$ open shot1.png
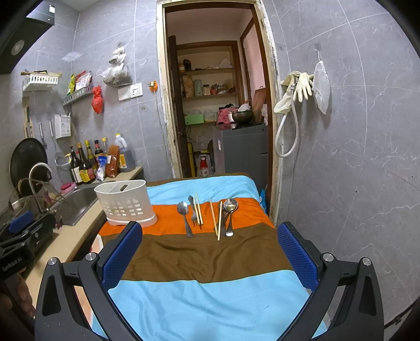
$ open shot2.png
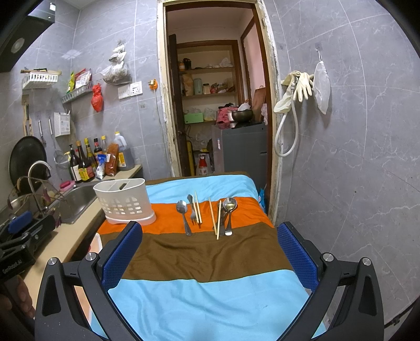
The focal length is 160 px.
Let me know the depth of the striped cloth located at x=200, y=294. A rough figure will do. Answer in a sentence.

Its depth is about 228 millimetres.

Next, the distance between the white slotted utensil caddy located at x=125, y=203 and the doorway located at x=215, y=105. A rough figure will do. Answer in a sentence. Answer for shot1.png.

I get 2076 millimetres.

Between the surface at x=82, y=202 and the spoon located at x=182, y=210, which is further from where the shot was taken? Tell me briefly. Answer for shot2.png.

The surface at x=82, y=202, by depth.

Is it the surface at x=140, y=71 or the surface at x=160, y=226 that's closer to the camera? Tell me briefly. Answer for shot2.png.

the surface at x=160, y=226

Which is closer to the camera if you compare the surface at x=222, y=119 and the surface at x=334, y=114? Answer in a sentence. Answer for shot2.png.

The surface at x=334, y=114 is nearer the lens.

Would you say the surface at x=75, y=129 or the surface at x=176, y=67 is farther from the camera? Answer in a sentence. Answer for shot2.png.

The surface at x=176, y=67 lies farther out.

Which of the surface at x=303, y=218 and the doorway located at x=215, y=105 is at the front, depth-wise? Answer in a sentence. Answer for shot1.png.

I'd say the surface at x=303, y=218.

